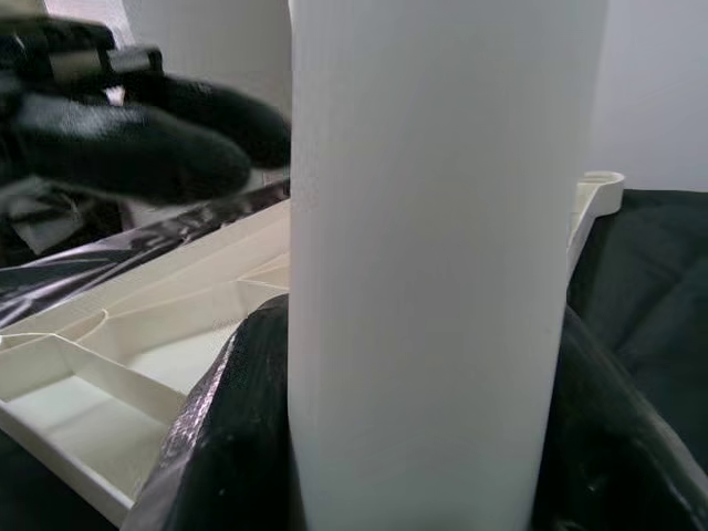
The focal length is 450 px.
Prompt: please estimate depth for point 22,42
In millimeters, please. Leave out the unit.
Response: 135

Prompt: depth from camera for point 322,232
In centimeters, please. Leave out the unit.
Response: 5.7

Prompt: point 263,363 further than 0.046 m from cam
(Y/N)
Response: Y

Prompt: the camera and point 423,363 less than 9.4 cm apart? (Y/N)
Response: Y

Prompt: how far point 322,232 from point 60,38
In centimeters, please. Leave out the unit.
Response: 13.5

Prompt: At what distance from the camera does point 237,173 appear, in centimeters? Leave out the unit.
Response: 11.9

